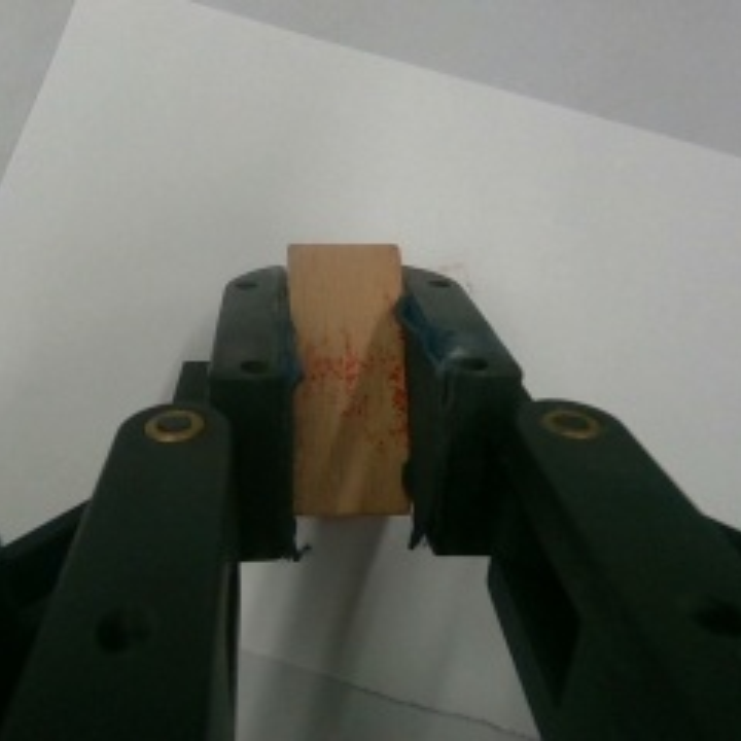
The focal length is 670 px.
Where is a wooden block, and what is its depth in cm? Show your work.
Pixel: (350, 372)
Opposite edges: (345, 243), (353, 515)
Apparent size = sqrt((353 - 345)^2 + (515 - 243)^2) = 272 px
Real size ≈ 3.9 cm
Distance from the camera = focal length * real size / apparent size = 670 * 3.9 / 272 = 9.6 cm
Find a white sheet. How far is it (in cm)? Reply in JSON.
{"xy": [606, 310], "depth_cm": 11.3}
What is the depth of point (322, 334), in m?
0.096
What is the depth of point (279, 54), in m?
0.120
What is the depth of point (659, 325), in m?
0.113
